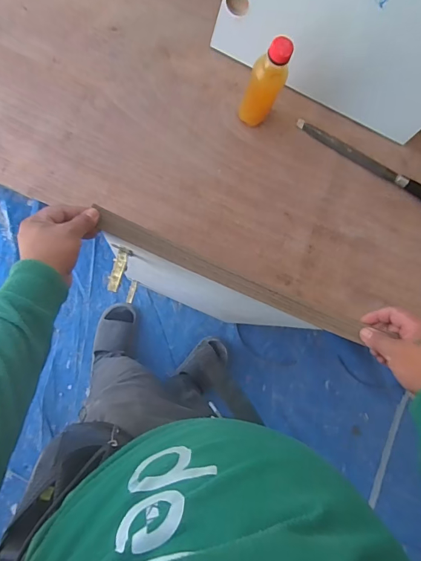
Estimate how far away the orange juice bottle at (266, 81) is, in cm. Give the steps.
Endpoints: (282, 35), (251, 126)
Physical size ≈ 14.6 cm
Size in pixels = sqrt((282 - 251)^2 + (126 - 35)^2) = 96 px
Focal length ≈ 380 px
Distance = focal length * physical size / size in pixels = 380 * 14.6 / 96 = 57.8 cm
